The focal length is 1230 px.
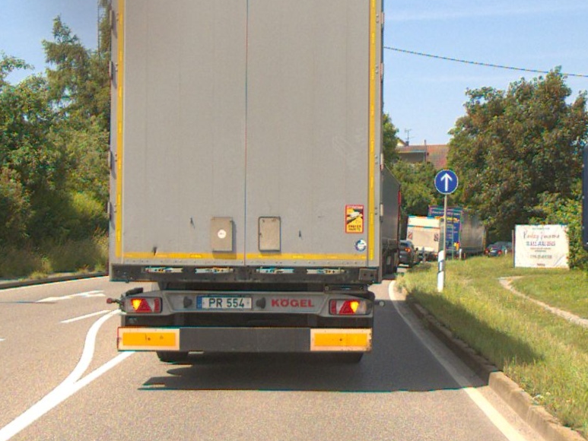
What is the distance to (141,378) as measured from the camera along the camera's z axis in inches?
462

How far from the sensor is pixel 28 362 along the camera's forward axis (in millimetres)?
13939

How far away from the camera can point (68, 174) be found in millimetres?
39895

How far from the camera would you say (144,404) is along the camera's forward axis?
10.8 meters

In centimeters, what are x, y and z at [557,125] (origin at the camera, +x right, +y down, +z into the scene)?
(1204, -411, 5586)

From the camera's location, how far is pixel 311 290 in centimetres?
1409

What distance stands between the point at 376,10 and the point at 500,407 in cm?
363

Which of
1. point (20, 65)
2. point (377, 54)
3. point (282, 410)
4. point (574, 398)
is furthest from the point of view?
point (20, 65)

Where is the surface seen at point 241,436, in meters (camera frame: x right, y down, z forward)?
(-0.38, 1.50, 8.96)

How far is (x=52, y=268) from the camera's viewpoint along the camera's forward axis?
3730cm

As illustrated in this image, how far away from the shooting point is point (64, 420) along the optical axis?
9793 millimetres

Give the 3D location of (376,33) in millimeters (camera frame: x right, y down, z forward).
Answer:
(768, -1648, 11323)

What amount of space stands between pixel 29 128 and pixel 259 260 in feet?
92.5

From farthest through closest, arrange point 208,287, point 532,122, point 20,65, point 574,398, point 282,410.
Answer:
point 532,122 → point 20,65 → point 208,287 → point 282,410 → point 574,398

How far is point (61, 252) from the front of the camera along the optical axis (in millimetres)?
38812

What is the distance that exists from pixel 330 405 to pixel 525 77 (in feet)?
162

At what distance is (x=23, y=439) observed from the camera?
29.5 ft

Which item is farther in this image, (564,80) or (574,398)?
(564,80)

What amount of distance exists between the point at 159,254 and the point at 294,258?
4.07 feet

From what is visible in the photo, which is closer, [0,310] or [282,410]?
[282,410]

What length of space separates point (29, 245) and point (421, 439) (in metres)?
30.4

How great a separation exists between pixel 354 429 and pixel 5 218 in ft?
87.4

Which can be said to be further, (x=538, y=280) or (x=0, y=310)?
(x=538, y=280)
